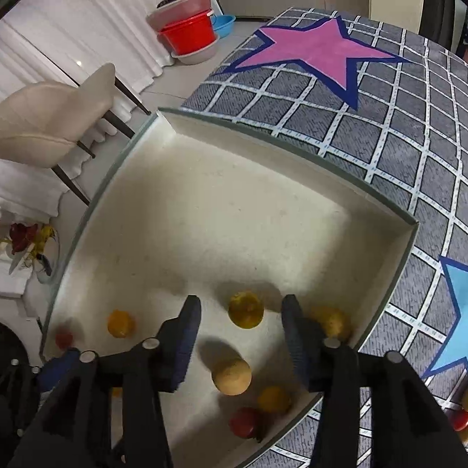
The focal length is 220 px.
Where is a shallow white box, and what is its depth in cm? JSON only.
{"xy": [230, 201], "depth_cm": 15.5}
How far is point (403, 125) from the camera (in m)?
0.13
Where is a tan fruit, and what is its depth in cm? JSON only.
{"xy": [232, 376], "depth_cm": 11.1}
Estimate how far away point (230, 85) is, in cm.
18.0
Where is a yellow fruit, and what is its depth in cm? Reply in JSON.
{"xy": [245, 309], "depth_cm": 12.0}
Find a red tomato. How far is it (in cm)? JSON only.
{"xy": [244, 421], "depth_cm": 10.6}
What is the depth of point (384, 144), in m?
0.13
